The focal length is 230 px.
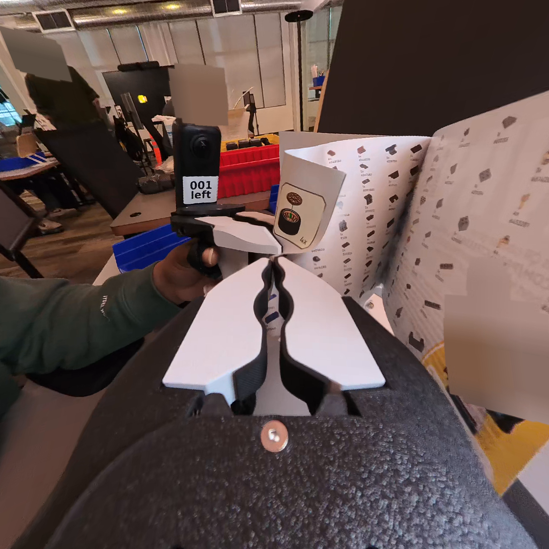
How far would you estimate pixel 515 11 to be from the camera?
14.4 cm

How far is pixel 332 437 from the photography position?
0.049 m

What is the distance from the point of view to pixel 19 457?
0.289 meters

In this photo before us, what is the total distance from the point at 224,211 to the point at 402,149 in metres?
0.156

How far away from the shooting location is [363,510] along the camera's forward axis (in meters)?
0.040

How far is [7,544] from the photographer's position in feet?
0.755

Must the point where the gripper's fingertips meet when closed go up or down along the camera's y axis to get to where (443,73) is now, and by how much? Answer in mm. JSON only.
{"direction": "up", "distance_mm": 146}

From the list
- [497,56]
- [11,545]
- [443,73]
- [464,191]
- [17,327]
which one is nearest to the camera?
[464,191]

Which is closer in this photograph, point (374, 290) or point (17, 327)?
point (374, 290)

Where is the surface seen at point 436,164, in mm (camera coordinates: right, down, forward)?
(97, -66, 138)

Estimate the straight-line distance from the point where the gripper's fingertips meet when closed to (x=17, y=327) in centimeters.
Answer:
41.0

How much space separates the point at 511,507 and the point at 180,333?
0.347 meters

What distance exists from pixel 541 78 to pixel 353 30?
17.6 cm

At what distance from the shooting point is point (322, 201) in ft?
0.426

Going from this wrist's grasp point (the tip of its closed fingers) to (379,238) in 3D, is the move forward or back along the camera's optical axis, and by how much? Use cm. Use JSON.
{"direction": "forward", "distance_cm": 2.4}

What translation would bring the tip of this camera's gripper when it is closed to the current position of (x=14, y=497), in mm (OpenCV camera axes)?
(-292, 258, 115)

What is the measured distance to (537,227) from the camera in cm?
7.4

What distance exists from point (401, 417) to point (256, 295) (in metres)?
0.062

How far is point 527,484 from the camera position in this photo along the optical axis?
0.225 m

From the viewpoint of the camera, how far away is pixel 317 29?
491.3 centimetres

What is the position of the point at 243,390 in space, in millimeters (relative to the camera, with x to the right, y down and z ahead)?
(-9, 36, 71)

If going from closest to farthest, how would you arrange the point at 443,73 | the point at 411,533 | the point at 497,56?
the point at 411,533 → the point at 497,56 → the point at 443,73

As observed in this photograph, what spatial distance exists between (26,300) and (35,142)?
12.768 ft

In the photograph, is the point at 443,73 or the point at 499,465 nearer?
the point at 499,465

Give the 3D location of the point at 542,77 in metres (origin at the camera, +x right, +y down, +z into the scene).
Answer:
(0.161, -0.119, 0.139)

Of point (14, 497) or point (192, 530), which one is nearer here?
point (192, 530)

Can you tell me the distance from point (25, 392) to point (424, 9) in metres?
0.666
